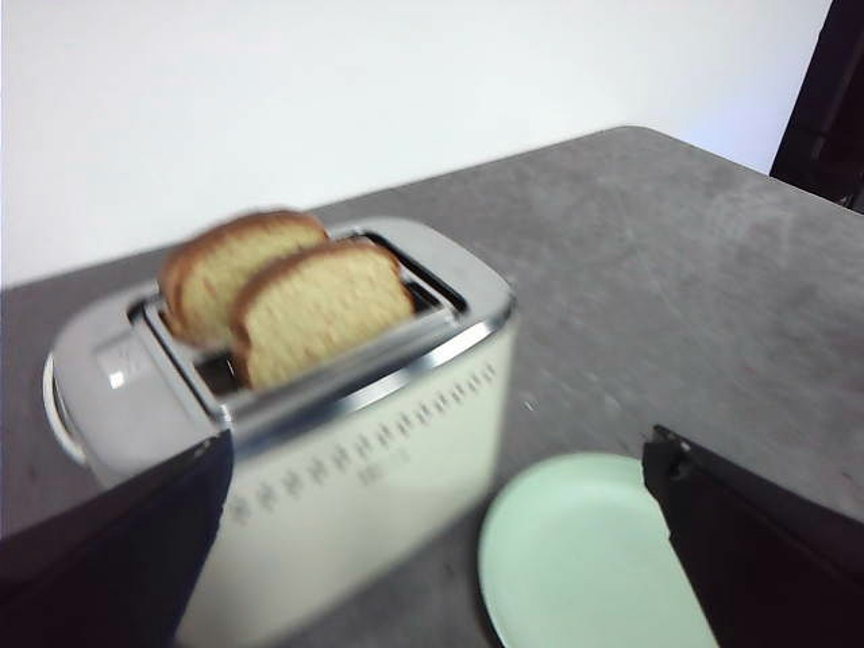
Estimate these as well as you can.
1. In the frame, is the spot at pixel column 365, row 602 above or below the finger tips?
below
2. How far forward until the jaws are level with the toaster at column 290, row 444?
13.6cm
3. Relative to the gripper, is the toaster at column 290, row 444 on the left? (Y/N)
Y
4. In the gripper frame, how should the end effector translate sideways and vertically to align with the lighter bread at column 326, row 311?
left 6.2cm and down 3.5cm
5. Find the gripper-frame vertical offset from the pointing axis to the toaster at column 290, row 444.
down 8.3cm
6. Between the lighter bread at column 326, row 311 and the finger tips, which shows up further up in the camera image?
the lighter bread at column 326, row 311
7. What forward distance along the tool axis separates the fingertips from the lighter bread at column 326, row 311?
19.2cm
